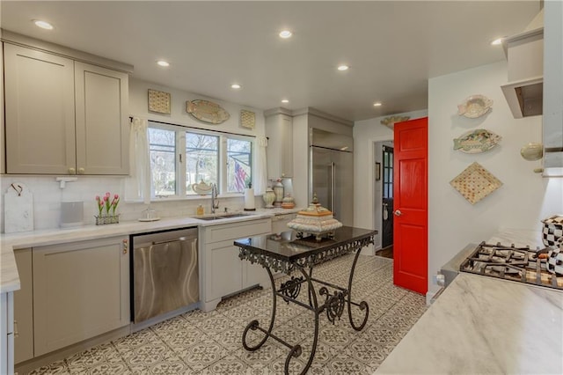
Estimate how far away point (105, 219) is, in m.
2.791
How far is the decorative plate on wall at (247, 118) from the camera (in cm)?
423.8
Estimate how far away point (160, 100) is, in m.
3.283
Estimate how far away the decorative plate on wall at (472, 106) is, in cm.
283.4
